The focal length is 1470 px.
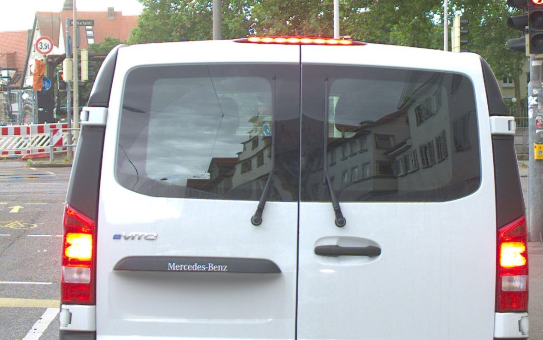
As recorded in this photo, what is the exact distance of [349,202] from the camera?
5471mm

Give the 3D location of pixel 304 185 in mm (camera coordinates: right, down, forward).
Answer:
(122, 56, 5396)

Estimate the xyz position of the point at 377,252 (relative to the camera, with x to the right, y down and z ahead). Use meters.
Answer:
(0.39, 0.30, 5.47)

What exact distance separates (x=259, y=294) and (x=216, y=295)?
160 mm

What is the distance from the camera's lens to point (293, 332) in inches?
215

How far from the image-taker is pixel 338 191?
5.41m

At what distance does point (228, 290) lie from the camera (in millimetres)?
5464

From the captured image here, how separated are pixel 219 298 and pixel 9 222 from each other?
48.6ft

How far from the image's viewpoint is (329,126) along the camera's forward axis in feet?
17.9

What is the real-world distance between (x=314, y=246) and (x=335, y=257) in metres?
0.10

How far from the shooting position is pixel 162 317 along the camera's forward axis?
17.8 feet

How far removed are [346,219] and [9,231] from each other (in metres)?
13.7

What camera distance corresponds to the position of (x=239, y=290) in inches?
216

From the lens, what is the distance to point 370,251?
5427 millimetres

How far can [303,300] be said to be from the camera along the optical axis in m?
5.47

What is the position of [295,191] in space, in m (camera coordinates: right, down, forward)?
(0.09, 0.08, 5.43)

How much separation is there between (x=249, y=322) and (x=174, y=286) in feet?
1.00
